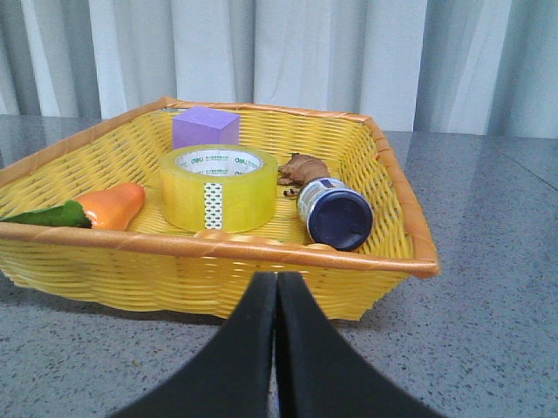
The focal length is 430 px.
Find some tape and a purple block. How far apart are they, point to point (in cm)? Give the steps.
Tape: at (215, 186), depth ~ 35.4 cm
Purple block: at (200, 125), depth ~ 47.8 cm
Difference in the image plane ~ 7.9 cm
Depth difference = 47.8 - 35.4 = 12.4 cm
Total distance = sqrt(difference in the image plane**2 + depth difference**2) = sqrt(7.9**2 + 12.4**2) = 14.7 cm
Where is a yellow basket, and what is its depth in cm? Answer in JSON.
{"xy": [153, 266], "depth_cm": 23.7}
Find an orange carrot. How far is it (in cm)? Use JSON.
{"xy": [111, 208], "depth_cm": 33.3}
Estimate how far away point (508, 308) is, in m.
0.309
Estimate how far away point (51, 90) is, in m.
0.729
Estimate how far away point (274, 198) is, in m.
0.408
